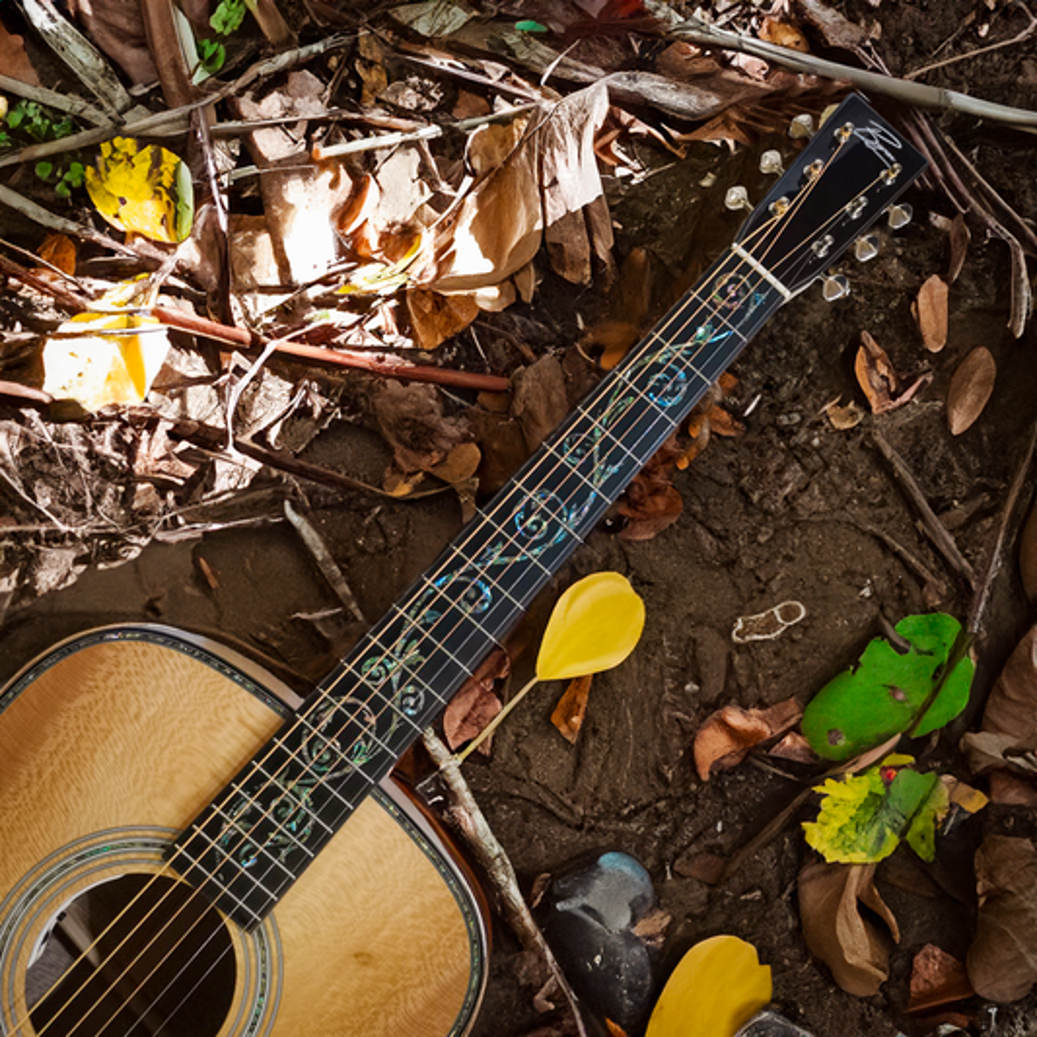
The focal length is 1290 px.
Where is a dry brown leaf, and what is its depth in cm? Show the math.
Location: (574, 185)
Edges: (574, 283), (576, 92)
Size in pixels = √((576 − 574)² + (283 − 92)²) = 191 px
Actual size ≈ 11.0 cm
Distance = focal length × actual size / size in pixels = 1290 × 11.0 / 191 = 74.3 cm
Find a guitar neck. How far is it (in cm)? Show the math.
Location: (534, 530)
Edges: (207, 892), (890, 127)
Size in pixels = √((890 − 207)² + (892 − 127)²) = 1026 px
Actual size ≈ 54.5 cm
Distance = focal length × actual size / size in pixels = 1290 × 54.5 / 1026 = 68.5 cm
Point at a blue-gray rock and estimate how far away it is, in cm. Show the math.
Location: (604, 936)
Edges: (592, 864), (623, 1028)
Size in pixels = √((623 − 592)² + (1028 − 864)²) = 167 px
Actual size ≈ 9.6 cm
Distance = focal length × actual size / size in pixels = 1290 × 9.6 / 167 = 74.2 cm
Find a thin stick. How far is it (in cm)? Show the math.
Location: (417, 133)
Edges: (312, 156), (541, 106)
Size in pixels = √((541 − 312)² + (156 − 106)²) = 234 px
Actual size ≈ 13.7 cm
Distance = focal length × actual size / size in pixels = 1290 × 13.7 / 234 = 75.5 cm
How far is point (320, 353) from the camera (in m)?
0.75
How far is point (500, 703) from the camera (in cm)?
74.3
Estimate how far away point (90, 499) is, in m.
0.74
